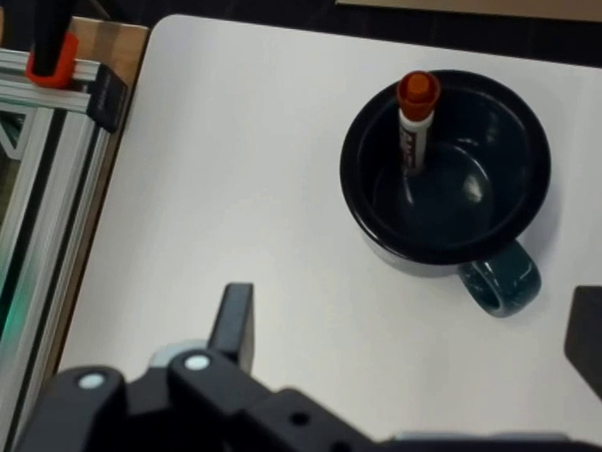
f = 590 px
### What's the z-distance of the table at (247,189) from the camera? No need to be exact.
Estimated at 16 inches.

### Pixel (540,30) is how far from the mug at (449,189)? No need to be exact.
Roughly 40 inches.

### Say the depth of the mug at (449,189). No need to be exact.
It's 15 inches away.

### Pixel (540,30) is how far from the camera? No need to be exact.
The camera is 48 inches from pixel (540,30).

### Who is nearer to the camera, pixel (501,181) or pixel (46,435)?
That would be pixel (46,435).

